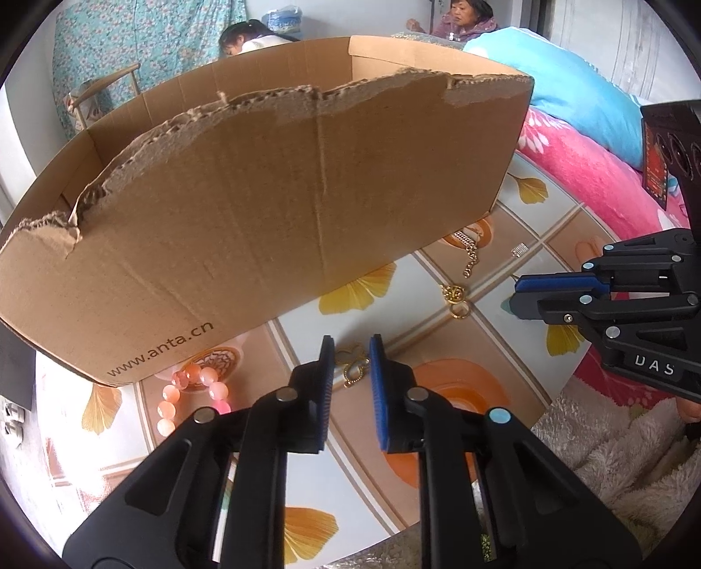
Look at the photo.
Camera distance of the flat gold charm at pixel 354,367? 4.9 inches.
Of the spot at pixel 409,93 and the tabletop at pixel 446,342, is the latter farther from the camera? Yes.
depth from camera for the cardboard box at pixel 272,218 3.6 inches.
How far off is the spot at pixel 155,305 from whoever took this picture? 3.5 inches.
Give the depth of the spot at pixel 384,231 relative to the camera. 5.3 inches.
